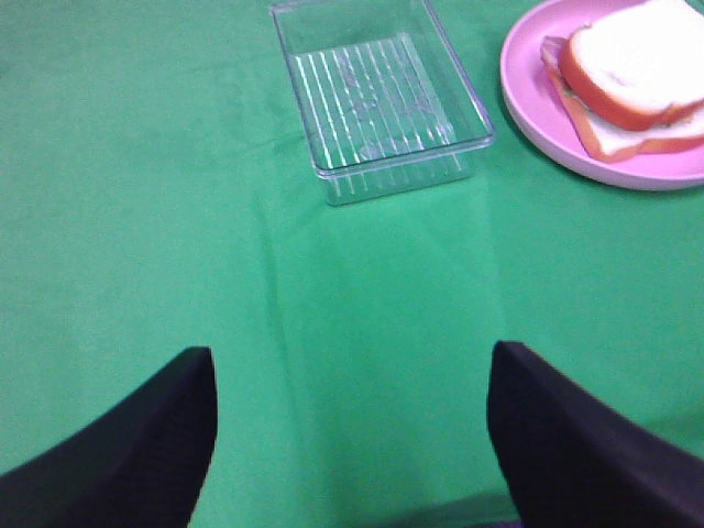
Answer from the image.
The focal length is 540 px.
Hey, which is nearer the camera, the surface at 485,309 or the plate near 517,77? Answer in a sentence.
Between the surface at 485,309 and the plate near 517,77, the one that comes first in depth is the surface at 485,309.

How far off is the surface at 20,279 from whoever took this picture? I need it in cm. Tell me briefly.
The surface at 20,279 is at a depth of 39.0 cm.

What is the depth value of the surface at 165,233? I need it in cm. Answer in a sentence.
The camera is separated from the surface at 165,233 by 40.8 cm.

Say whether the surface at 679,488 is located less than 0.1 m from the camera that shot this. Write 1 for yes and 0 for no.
1

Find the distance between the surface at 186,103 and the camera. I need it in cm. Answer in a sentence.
The surface at 186,103 appears at a camera distance of 47.5 cm.

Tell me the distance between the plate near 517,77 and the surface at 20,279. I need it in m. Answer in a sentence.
distance from the plate near 517,77 to the surface at 20,279 is roughly 0.421 m

